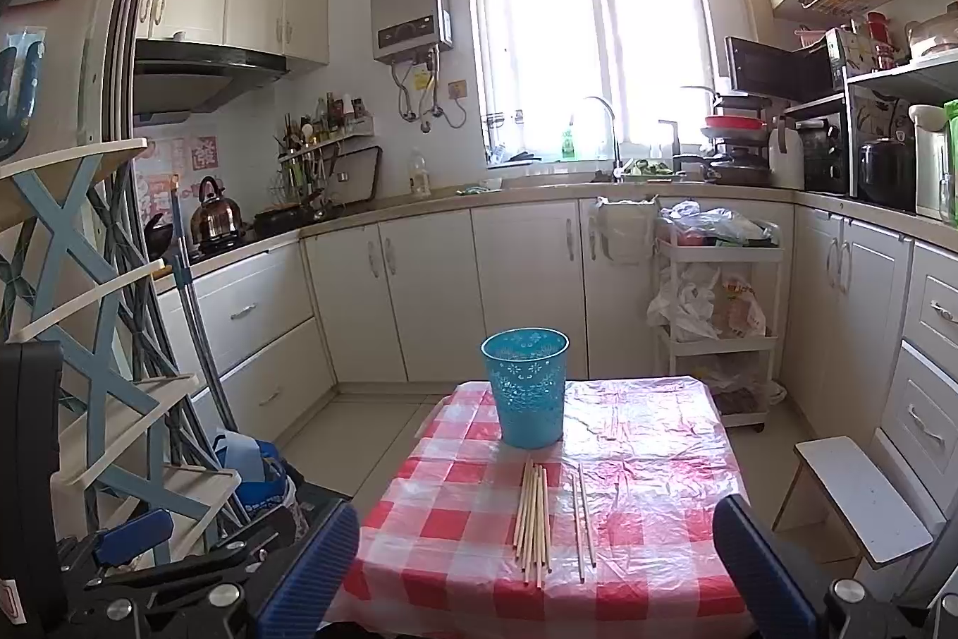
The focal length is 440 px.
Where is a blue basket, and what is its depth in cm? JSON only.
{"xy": [526, 366], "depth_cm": 61.0}
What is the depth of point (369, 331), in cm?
169.5
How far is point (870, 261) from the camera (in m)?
0.79
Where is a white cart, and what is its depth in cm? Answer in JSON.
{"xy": [667, 248], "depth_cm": 114.8}
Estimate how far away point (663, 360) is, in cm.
141.5
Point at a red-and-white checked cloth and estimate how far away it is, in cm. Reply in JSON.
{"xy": [436, 570], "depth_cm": 46.1}
